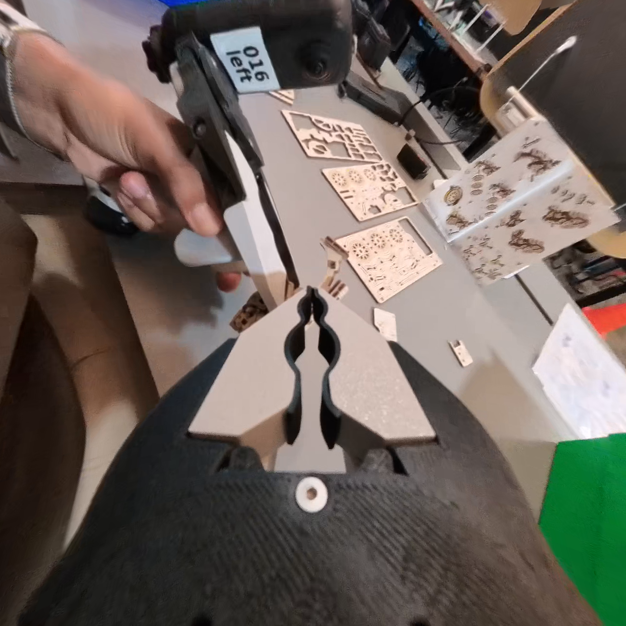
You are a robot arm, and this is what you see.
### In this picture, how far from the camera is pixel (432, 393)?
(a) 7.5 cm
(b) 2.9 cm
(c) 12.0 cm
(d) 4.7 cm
a

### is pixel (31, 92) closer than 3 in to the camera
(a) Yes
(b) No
b

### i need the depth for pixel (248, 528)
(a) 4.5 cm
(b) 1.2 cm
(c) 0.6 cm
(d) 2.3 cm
a

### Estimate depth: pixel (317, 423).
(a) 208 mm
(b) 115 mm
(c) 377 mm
a

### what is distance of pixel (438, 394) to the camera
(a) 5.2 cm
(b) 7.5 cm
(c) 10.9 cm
b

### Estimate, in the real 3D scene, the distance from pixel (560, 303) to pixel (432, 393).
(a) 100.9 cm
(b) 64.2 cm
b

